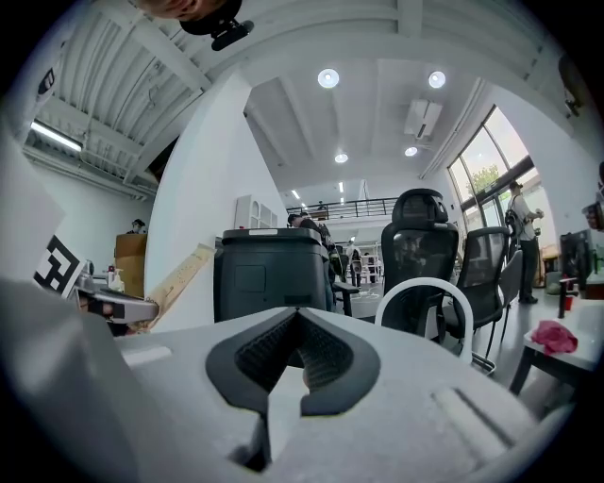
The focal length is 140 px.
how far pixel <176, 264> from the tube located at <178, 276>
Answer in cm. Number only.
33.0
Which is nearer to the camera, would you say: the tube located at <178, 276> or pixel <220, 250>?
tube located at <178, 276>
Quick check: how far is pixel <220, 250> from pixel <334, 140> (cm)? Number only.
608.4
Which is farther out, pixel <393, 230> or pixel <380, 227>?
pixel <380, 227>
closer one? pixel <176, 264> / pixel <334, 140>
pixel <176, 264>
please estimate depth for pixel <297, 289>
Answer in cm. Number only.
62.5
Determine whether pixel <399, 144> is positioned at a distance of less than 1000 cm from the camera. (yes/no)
yes
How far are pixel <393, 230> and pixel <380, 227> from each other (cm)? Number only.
599.1
